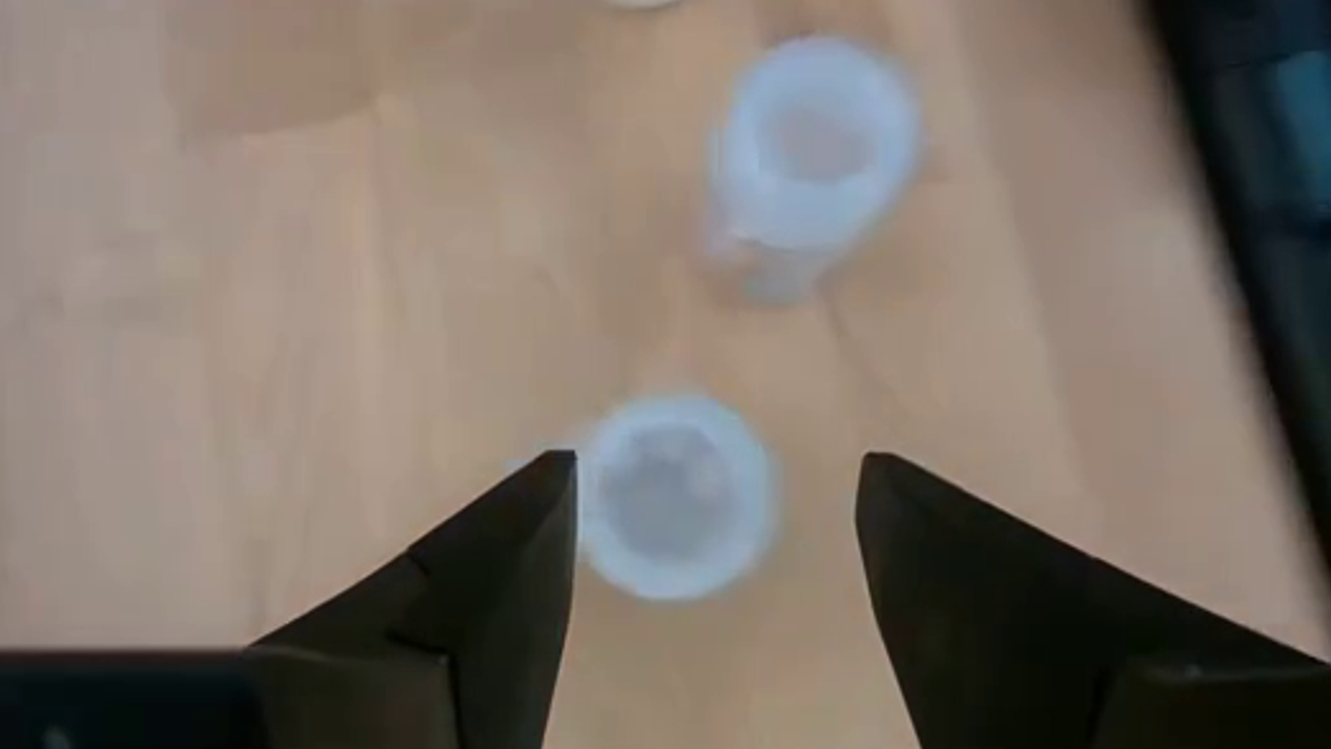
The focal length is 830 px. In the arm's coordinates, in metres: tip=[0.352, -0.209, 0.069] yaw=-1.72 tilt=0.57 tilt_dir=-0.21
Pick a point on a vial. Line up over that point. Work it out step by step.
Vial: at (816, 154)
Where the gripper would land: (679, 515)
Offset right in the image ≈ 0.018 m
Offset up in the image ≈ 0.054 m
Image right, in the arm's axes = (cos(yaw), sin(yaw)) = (cos(-1.72), sin(-1.72)) = (-0.149, -0.989)
Image up, in the arm's axes = (-sin(yaw), cos(yaw)) = (0.989, -0.149)
Move = offset right × image right + offset up × image up = 0.018 × (-0.149, -0.989) + 0.054 × (0.989, -0.149) = (0.051, -0.026) m
New position = tip + move = (0.352, -0.209) + (0.051, -0.026) = (0.403, -0.235) m
Distance to move = √(0.051² + (-0.026)²) = 0.057 m
Lined up before moving (within 0.02 m)? 0.057 ≥ 0.02, so no
